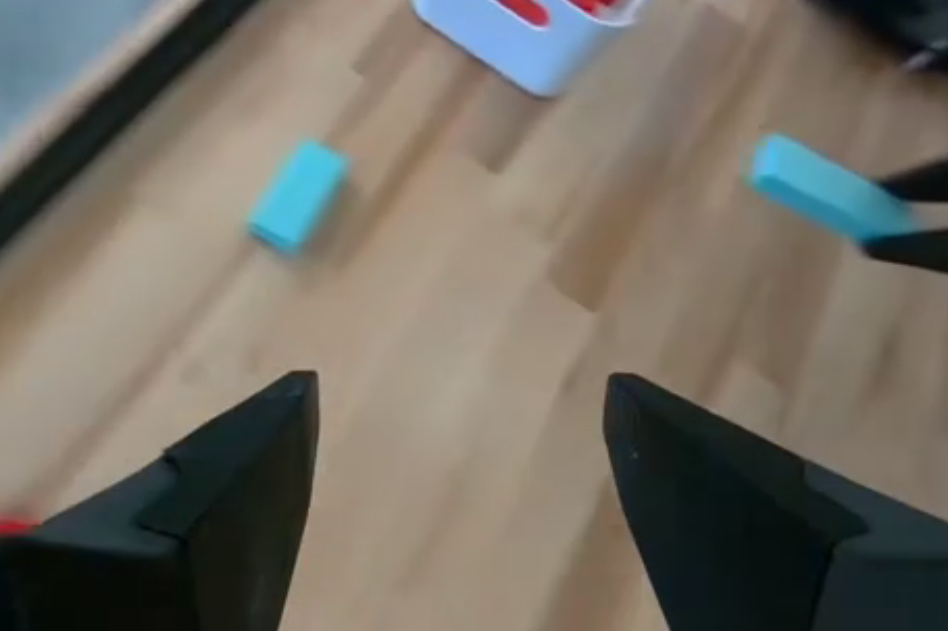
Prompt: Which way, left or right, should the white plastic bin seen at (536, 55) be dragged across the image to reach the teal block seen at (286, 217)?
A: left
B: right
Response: A

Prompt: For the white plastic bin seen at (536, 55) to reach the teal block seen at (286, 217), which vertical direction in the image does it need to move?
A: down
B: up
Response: A

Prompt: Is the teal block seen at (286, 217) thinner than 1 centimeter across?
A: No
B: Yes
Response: A

